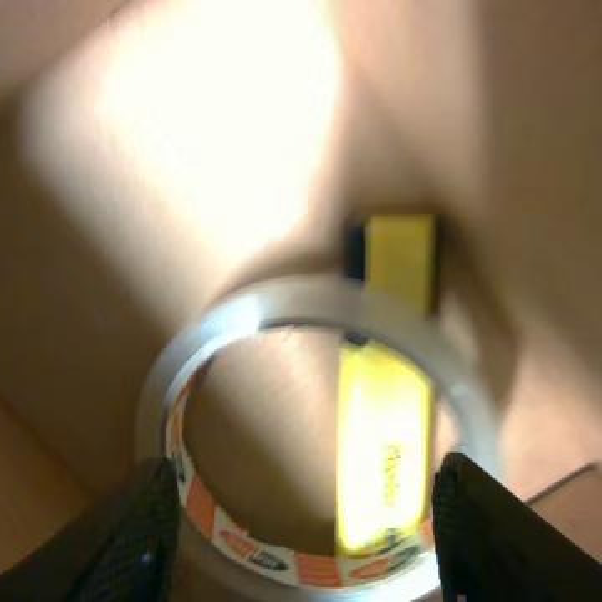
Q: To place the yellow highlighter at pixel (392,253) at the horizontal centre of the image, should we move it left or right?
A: left
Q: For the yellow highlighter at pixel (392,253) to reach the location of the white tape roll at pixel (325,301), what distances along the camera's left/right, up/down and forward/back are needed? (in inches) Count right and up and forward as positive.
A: [-0.7, -0.5, -0.2]
